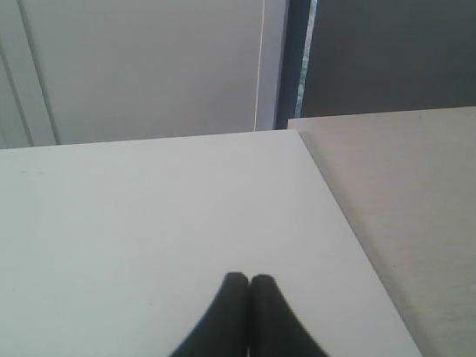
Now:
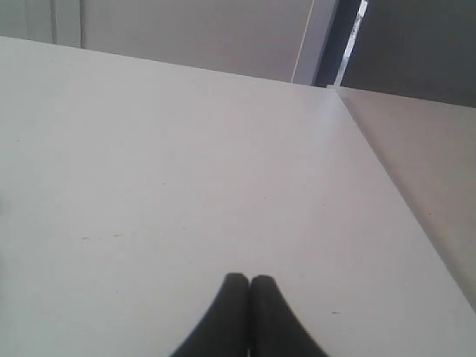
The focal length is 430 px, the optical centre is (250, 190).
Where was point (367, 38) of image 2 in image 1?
[320, 59]
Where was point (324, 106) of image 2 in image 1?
[290, 151]
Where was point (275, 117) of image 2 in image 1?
[246, 181]
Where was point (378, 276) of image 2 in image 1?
[358, 356]
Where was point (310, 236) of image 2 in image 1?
hidden
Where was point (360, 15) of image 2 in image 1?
[309, 39]
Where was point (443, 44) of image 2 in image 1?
[394, 49]
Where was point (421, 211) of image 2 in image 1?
[391, 264]
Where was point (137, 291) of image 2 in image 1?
out of view
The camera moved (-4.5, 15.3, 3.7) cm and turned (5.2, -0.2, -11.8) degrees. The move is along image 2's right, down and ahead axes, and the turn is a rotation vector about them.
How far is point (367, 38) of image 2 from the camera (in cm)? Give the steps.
Same point in image 1: (320, 59)
Lens distortion: small
Corrected for the turn = (320, 59) rotated by (-5.2, 0.2, 11.8) degrees = (341, 117)
Parallax in y = 117 - 38 = 79 px
Pixels from centre = 117 - 190 = -73 px
Depth = (focal length · move down - pixels from centre · move ahead) / parallax = (430 · 15.3 - (-73) · 3.7) / 79 = (6579 - (-270.1)) / 79 = 6849.1 / 79 = 86.7 cm
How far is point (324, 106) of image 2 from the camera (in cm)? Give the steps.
Same point in image 1: (290, 151)
Lens distortion: small
Corrected for the turn = (290, 151) rotated by (-5.2, 0.2, 11.8) degrees = (294, 199)
Parallax in y = 199 - 106 = 93 px
Pixels from centre = 199 - 190 = 9 px
Depth = (focal length · move down - pixels from centre · move ahead) / parallax = (430 · 15.3 - 9 · 3.7) / 93 = (6579 - 33.3) / 93 = 6545.7 / 93 = 70.4 cm
